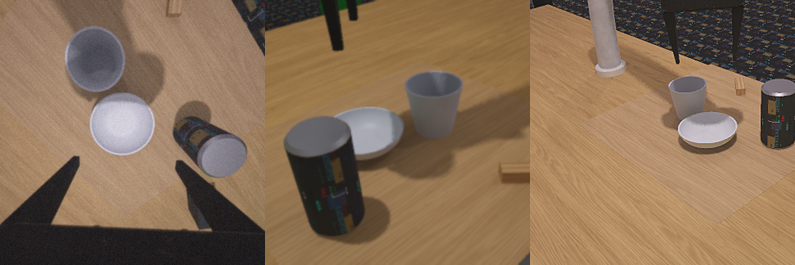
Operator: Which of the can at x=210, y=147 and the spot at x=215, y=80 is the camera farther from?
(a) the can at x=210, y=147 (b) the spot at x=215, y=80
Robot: b
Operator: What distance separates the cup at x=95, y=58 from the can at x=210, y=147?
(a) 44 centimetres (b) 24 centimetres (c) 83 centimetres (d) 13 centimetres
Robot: b
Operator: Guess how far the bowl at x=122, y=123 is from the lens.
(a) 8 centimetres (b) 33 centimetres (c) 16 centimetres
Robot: b
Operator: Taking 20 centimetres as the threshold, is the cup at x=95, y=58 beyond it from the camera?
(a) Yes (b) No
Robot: a
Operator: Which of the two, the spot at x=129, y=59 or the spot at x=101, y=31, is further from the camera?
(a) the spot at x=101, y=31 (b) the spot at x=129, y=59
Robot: b
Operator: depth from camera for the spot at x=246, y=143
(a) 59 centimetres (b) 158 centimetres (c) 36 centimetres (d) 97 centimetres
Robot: c
